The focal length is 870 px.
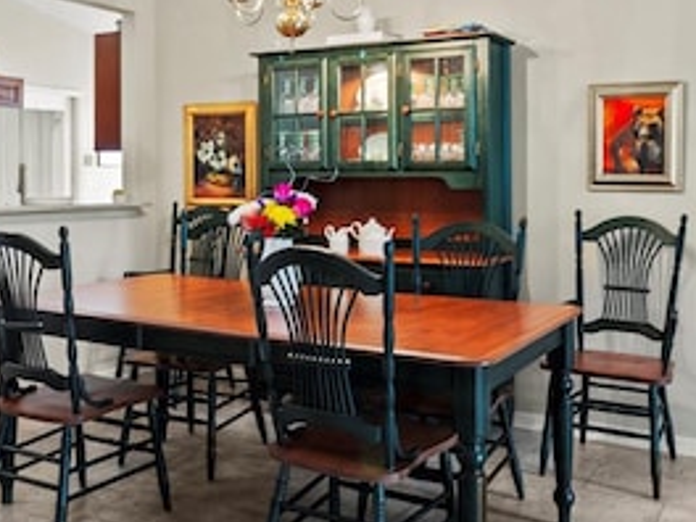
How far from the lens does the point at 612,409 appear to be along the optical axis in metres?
3.68

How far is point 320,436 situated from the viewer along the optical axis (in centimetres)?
266

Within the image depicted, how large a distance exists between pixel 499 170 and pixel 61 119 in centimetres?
569

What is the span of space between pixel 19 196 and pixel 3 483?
3.76 metres

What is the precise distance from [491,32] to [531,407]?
74.1 inches

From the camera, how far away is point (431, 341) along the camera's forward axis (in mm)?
2528

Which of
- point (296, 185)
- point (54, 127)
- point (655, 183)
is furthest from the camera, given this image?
point (54, 127)

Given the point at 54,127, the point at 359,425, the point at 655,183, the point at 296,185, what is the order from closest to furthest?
1. the point at 359,425
2. the point at 655,183
3. the point at 296,185
4. the point at 54,127

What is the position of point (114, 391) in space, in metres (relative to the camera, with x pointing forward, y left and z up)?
(3.15, 0.85, -0.47)

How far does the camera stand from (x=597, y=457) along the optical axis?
13.1ft

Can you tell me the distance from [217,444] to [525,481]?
146cm

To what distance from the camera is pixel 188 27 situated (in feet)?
17.8

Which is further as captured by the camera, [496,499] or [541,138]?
[541,138]

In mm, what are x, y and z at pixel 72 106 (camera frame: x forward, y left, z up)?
(8663, 2750, 1540)

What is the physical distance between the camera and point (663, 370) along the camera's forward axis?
3574 mm

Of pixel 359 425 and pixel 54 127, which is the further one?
pixel 54 127

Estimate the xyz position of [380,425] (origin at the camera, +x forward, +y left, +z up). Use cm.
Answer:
(240, -9, -45)

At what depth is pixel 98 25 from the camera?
8633mm

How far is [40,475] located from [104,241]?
6.30ft

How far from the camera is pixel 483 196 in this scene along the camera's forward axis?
4.24 m

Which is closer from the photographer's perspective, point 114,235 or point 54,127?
point 114,235

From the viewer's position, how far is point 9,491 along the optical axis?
11.0ft

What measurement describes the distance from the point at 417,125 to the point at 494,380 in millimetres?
2113
